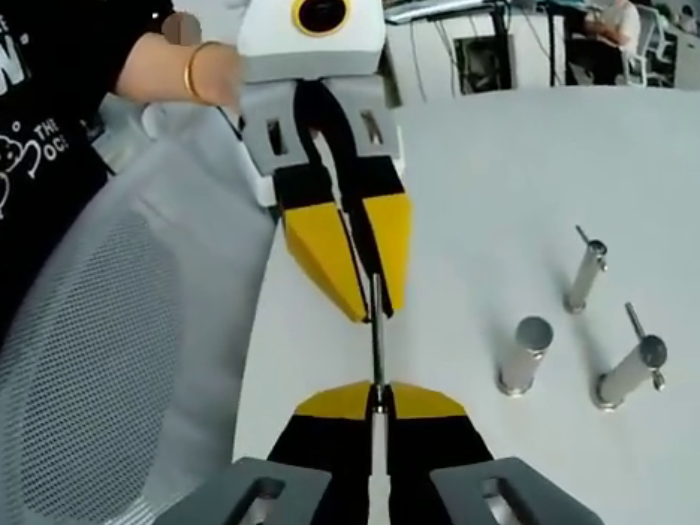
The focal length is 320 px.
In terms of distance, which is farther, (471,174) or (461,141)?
(461,141)

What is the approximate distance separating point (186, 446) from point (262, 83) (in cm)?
29.5

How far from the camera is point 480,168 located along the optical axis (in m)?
0.33

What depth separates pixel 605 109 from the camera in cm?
35.1

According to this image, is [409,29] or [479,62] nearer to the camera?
[409,29]

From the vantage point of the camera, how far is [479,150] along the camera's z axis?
350mm

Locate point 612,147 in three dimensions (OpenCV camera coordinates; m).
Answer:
(0.343, -0.145, 0.288)

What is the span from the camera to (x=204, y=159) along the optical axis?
310 millimetres

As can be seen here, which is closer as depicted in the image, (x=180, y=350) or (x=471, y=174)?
(x=180, y=350)

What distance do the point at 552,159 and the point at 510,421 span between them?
0.977 ft

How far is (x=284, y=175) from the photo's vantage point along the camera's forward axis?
124 mm

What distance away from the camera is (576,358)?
165mm

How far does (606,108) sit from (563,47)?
5.731 feet

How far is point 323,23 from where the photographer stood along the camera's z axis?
0.12 metres

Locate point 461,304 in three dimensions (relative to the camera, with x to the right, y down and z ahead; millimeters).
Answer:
(82, 32, 223)

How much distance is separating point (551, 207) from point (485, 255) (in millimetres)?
94

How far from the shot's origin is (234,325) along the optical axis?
0.31 meters

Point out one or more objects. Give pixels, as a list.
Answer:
- mesh office chair [91, 373]
